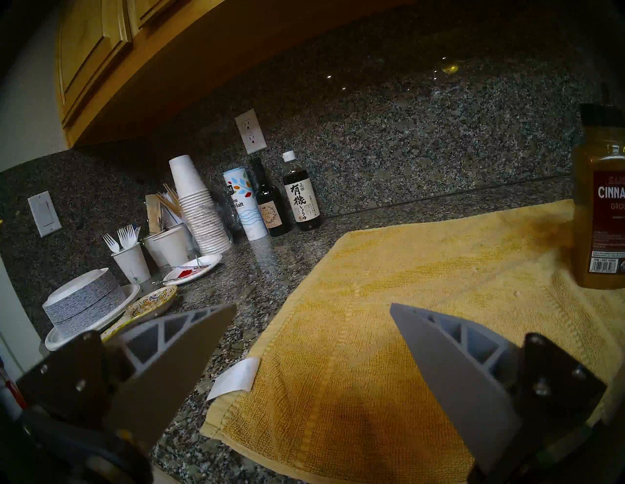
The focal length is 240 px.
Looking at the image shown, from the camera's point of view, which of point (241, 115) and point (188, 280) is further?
point (241, 115)

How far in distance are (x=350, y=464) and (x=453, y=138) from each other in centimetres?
61.5

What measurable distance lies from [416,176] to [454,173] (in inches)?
3.56

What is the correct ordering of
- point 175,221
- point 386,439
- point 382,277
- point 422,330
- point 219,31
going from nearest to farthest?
point 422,330 < point 386,439 < point 382,277 < point 219,31 < point 175,221

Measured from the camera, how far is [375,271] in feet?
1.07

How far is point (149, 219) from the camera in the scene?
75.4 centimetres

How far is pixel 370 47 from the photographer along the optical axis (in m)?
0.48

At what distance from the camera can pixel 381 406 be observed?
154mm

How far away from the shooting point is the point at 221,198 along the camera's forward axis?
781mm

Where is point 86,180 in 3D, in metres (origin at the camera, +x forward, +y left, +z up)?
(0.591, 0.674, 0.186)

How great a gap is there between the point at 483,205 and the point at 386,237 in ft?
0.70

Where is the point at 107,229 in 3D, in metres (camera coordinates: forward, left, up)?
(0.638, 0.623, 0.039)

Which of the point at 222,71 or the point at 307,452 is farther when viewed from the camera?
the point at 222,71

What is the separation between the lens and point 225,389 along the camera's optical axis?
0.660ft

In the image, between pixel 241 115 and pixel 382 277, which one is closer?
pixel 382 277

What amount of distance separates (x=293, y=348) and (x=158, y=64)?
571mm

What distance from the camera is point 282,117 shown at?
611 millimetres

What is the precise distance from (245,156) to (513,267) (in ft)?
2.23

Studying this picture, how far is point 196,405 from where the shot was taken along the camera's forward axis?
0.654 ft

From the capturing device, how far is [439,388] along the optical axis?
7.3cm

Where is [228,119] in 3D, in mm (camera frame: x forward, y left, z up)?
(658, 243, 360)

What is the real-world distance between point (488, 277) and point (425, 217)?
0.821ft

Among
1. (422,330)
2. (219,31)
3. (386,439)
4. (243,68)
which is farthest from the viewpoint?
(243,68)
